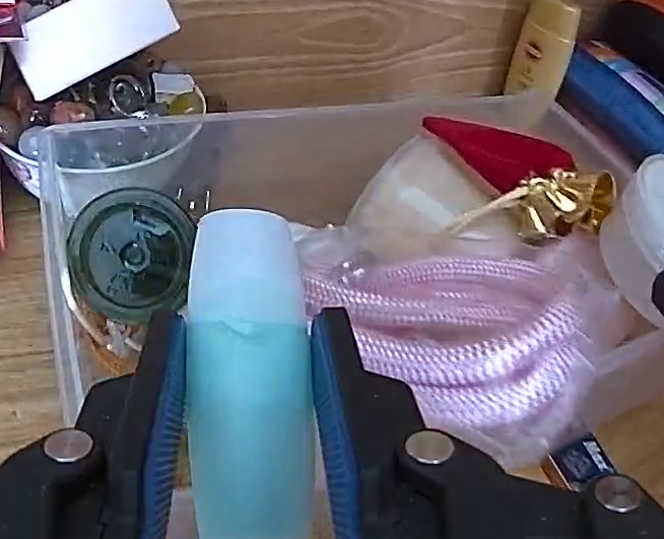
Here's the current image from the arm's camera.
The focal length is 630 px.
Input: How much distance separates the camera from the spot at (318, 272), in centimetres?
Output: 22.0cm
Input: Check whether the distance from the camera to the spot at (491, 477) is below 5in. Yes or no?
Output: Yes
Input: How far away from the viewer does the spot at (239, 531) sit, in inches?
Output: 4.2in
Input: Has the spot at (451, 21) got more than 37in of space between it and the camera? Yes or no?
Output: No
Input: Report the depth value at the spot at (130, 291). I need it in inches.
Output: 6.9in
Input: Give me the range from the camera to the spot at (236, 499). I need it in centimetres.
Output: 10.6cm
